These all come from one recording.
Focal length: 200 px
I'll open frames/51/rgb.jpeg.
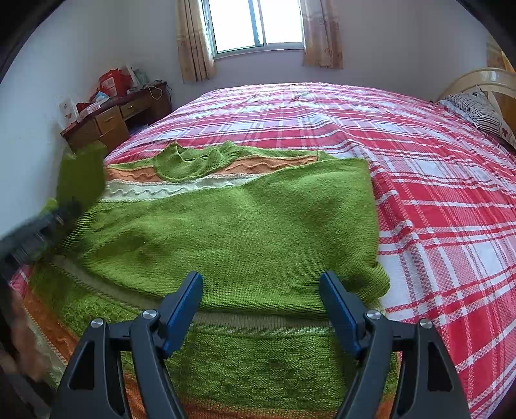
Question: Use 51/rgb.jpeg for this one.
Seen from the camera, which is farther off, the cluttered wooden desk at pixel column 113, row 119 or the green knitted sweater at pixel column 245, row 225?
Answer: cluttered wooden desk

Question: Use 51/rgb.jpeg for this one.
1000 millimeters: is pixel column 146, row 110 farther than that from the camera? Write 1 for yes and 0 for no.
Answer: 1

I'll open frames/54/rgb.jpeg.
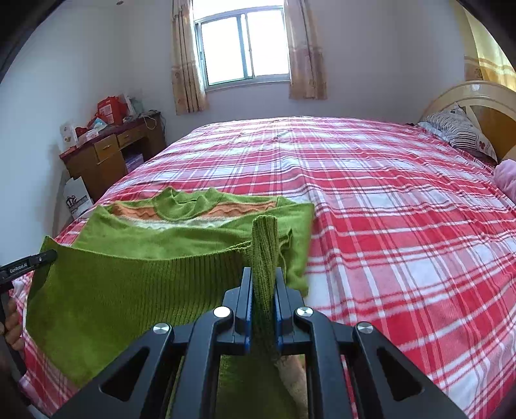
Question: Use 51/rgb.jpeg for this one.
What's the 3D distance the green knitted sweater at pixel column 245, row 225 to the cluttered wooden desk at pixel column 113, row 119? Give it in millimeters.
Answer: 1749

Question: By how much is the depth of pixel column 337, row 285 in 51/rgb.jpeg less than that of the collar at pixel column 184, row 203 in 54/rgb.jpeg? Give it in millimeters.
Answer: 271

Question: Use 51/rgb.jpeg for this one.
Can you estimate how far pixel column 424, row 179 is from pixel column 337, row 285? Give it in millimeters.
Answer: 223

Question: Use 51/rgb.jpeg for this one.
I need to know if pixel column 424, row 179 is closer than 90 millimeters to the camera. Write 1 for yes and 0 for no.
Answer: 0

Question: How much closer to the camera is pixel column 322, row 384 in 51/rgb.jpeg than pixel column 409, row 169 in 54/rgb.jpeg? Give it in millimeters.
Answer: 325

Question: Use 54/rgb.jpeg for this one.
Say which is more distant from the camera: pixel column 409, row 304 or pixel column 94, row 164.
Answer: pixel column 94, row 164

